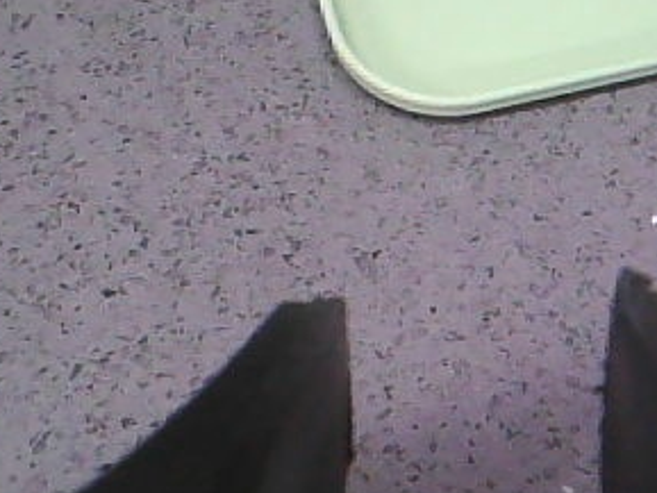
From the viewpoint of this photo, the spot at (126, 332) is 29 cm away.
From the viewpoint of this photo, the spot at (574, 78) is 30 cm away.
From the viewpoint of this photo, the spot at (194, 485) is 8 cm away.
From the viewpoint of this photo, the spot at (385, 230) is 30 cm away.
From the viewpoint of this photo, the spot at (342, 144) is 31 cm away.
From the viewpoint of this photo, the spot at (619, 51) is 32 cm away.
The distance separating the spot at (385, 230) and the spot at (126, 332) is roughly 7 cm.
A straight line from the spot at (233, 157) to the spot at (194, 485) would be 23 cm long.
